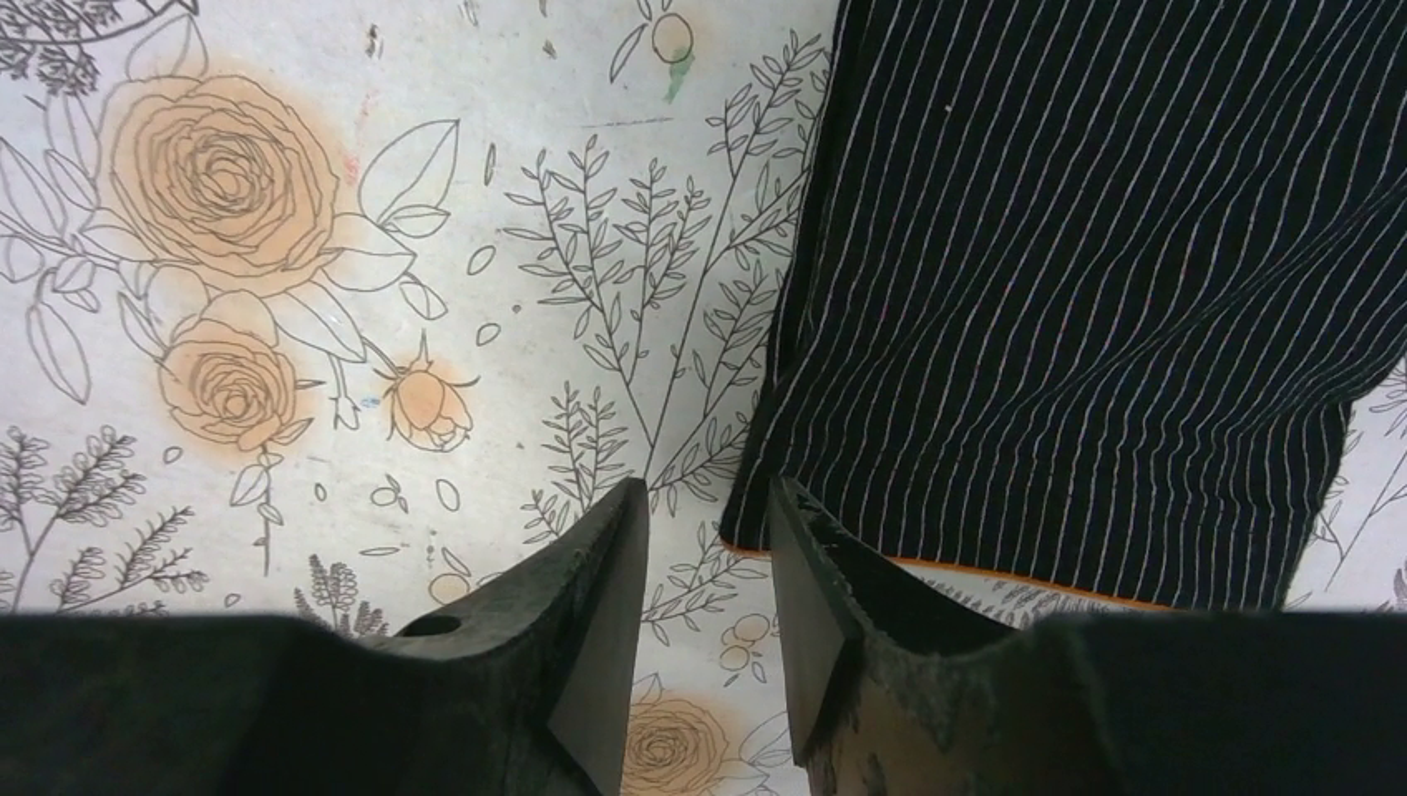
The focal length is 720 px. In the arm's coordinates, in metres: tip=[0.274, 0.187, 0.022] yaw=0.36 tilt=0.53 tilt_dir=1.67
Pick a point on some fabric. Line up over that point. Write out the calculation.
Fabric: pixel (1087, 324)
Where the gripper would land: (693, 452)
Gap right in the picture: about 0.087 m
Gap up in the picture: about 0.030 m
Picture right, in the arm's axes = (cos(yaw), sin(yaw)) = (cos(0.36), sin(0.36)) = (0.936, 0.352)
Picture up, in the arm's axes = (-sin(yaw), cos(yaw)) = (-0.352, 0.936)
Move = gap right * picture right + gap up * picture up = 0.087 * (0.936, 0.352) + 0.030 * (-0.352, 0.936) = (0.071, 0.059) m
Target = tip + move = (0.274, 0.187) + (0.071, 0.059) = (0.345, 0.246) m
Distance to move = sqrt(0.071^2 + 0.059^2) = 0.092 m
Lined up before moving (within 0.02 m)? 0.092 >= 0.02, so no
